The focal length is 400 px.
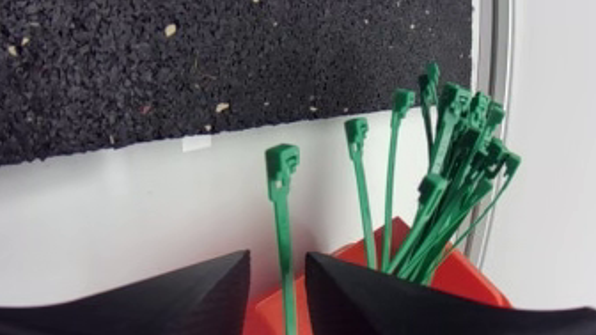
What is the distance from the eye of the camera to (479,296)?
0.198 meters

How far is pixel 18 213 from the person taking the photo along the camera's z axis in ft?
0.362

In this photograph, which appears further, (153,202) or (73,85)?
(153,202)

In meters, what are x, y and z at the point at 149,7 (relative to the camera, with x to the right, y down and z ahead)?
(-0.050, -0.054, 0.122)

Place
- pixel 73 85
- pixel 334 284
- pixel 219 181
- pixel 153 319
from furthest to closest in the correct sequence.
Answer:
pixel 219 181, pixel 73 85, pixel 334 284, pixel 153 319

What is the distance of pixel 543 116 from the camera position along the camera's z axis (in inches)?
17.24

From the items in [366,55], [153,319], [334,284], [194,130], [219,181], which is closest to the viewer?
[153,319]

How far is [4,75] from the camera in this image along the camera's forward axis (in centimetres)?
9.1

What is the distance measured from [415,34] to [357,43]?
78mm

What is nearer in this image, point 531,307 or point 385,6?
point 385,6

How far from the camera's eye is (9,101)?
0.094m

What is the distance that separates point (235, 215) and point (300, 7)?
10.2cm

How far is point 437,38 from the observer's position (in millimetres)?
298

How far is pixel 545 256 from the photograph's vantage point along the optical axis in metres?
0.457

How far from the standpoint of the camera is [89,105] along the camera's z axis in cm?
11.4

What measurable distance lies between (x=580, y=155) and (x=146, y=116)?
49.2cm

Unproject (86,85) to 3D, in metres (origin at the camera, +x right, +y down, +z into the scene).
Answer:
(-0.066, -0.025, 0.112)

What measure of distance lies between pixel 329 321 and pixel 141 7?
0.364 ft

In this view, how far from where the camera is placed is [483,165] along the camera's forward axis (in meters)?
0.157

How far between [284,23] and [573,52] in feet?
1.371

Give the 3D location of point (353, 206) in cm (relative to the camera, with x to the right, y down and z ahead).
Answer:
(3.7, 2.6, 26.6)

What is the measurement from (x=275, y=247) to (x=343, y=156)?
69 mm

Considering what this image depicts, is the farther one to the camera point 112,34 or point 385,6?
point 385,6
